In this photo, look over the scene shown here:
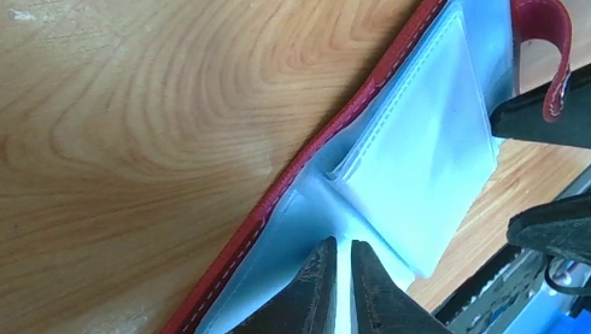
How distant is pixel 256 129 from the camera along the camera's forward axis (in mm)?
114

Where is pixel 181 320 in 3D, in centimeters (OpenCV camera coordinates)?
(-2.6, 3.5, 12.2)

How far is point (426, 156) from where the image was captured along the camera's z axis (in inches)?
6.15

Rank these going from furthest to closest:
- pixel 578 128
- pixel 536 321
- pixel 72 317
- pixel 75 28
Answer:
1. pixel 536 321
2. pixel 578 128
3. pixel 72 317
4. pixel 75 28

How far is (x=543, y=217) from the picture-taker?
0.487 ft

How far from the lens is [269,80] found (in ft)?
0.360

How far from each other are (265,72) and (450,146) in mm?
80

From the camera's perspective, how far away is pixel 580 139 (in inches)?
7.22

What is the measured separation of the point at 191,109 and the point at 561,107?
12.8cm

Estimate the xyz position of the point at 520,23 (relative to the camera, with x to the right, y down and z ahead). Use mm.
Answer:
(77, -49, 174)

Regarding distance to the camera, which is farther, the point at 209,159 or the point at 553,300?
the point at 553,300

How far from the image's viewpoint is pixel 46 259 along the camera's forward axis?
9.2 cm

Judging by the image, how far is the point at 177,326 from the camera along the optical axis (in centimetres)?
12.1

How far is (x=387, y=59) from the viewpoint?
0.430 ft

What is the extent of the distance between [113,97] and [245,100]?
0.091 feet

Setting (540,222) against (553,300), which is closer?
(540,222)

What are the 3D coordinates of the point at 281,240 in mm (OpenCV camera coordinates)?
(-3, 19, 133)

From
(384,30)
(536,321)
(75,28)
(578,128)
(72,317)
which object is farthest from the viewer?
(536,321)

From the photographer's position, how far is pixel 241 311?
131 millimetres

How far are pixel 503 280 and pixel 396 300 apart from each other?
0.305 m

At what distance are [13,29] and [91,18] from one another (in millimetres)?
10

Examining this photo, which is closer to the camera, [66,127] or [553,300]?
[66,127]
